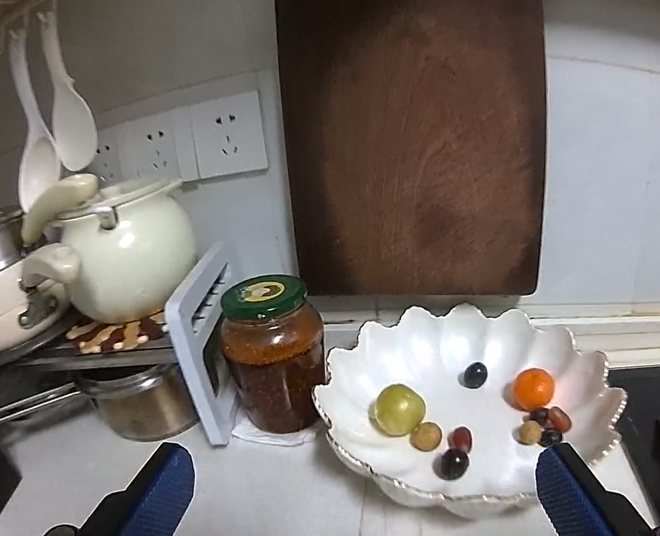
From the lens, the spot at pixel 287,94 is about four hundred twenty-two millimetres away.
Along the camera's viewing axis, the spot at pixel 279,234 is five hundred twelve millimetres out.
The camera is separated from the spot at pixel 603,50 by three hundred sixty-five millimetres.
